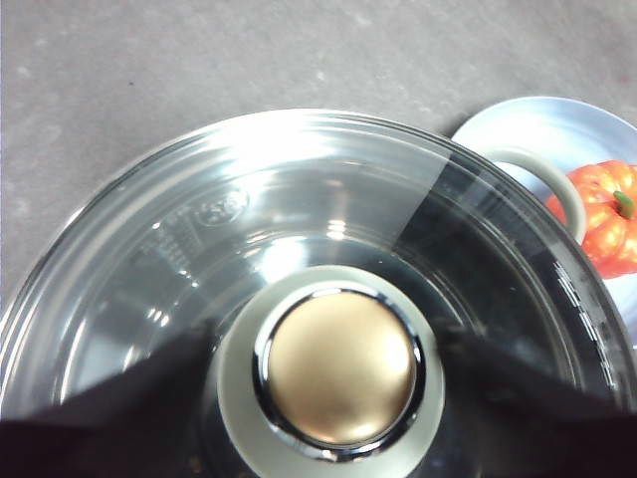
The surface at [444, 242]: less than 9.6 centimetres from camera?
=> No.
Of the surface at [54, 78] and the surface at [326, 458], which one is farther from the camera?
=> surface at [54, 78]
Camera distance of the surface at [366, 74] in cm? A rough figure will do. Leave out the unit.
=> 39
From where this photo was taken, how far away is the knob at pixel [343, 368] in cm? A rough figure will do. Leave out the unit.
=> 11
Say how far the knob at pixel [343, 368] is from the surface at [326, 458]. Measure in cm. A rough figure will do. Leave out the unit.
=> 2
Measure the straight-line distance from the surface at [54, 78] to the surface at [366, 74]. Measure in cm. A rough figure will do. Leave out the unit.
=> 26
